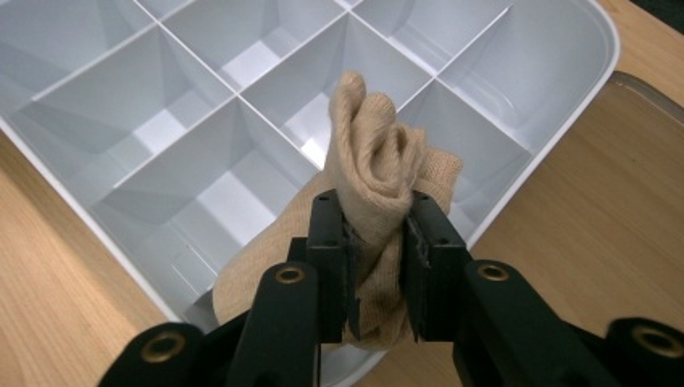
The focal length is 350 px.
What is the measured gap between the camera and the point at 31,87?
208 millimetres

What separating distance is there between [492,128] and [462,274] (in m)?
0.127

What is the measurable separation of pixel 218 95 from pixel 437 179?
138 mm

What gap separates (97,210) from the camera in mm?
134

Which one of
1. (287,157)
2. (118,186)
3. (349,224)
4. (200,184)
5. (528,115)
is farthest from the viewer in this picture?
(528,115)

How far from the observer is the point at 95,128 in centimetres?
19.5

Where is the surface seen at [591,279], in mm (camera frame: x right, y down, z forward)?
(148, 51, 206)

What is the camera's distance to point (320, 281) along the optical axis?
0.238 feet

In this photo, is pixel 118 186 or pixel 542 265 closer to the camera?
pixel 118 186

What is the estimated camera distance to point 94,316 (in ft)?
0.607

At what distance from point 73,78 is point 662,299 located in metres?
0.339

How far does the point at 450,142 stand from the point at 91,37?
0.764 ft

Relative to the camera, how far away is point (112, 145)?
0.696ft

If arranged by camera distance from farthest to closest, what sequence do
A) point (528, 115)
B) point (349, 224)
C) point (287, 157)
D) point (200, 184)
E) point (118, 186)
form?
point (528, 115) > point (200, 184) > point (287, 157) > point (118, 186) > point (349, 224)

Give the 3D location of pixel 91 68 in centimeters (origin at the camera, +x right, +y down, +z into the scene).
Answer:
(-12.2, -6.1, 17.0)

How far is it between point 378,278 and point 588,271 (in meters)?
0.182

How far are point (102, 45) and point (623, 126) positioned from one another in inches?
14.05

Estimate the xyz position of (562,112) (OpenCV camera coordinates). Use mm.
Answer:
(116, -43, 184)

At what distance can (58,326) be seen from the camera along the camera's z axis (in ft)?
0.598

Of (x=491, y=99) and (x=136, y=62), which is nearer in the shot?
(x=136, y=62)

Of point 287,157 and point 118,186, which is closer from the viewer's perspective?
point 118,186

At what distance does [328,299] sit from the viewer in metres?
0.073

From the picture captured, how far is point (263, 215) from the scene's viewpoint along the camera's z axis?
20.6 centimetres
